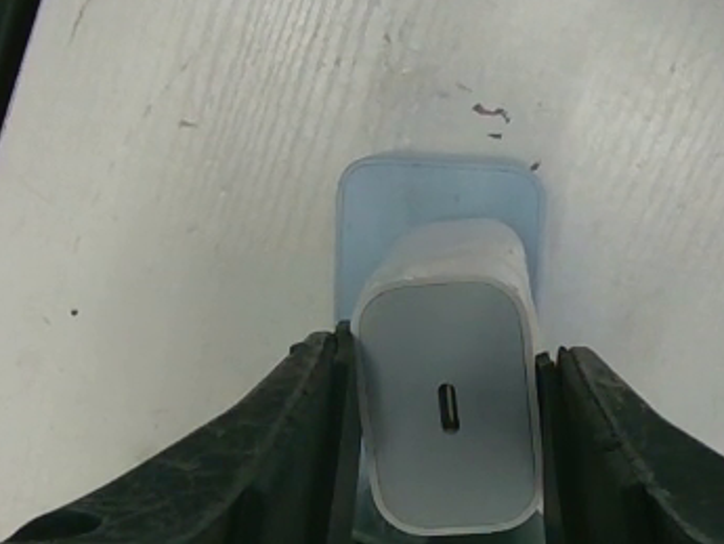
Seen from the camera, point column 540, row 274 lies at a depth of 21.6 centimetres.
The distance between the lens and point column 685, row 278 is 21.1 centimetres.
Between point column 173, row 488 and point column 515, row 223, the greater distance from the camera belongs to point column 515, row 223.
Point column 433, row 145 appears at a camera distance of 21.4 centimetres.
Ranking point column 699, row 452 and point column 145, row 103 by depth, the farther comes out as point column 145, row 103.
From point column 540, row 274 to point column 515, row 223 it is 1.5 centimetres.
